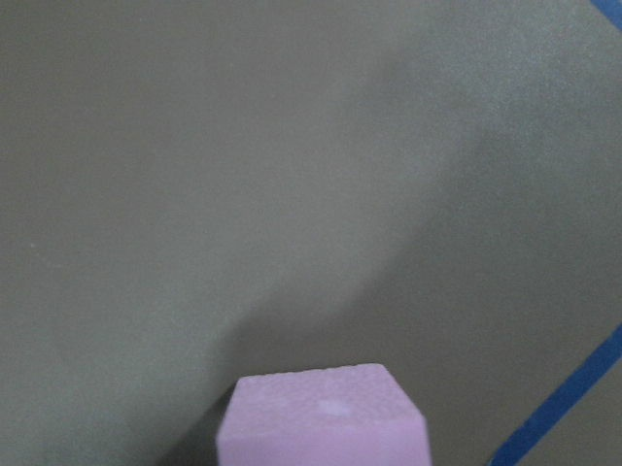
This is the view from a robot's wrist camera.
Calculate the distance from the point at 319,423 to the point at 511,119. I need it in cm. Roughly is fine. 16 centimetres
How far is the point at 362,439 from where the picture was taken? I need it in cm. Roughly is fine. 13 centimetres
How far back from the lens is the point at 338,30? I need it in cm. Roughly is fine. 20 centimetres
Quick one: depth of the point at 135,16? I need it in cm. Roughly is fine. 20 centimetres
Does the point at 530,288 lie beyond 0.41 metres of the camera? no
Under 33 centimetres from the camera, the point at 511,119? yes
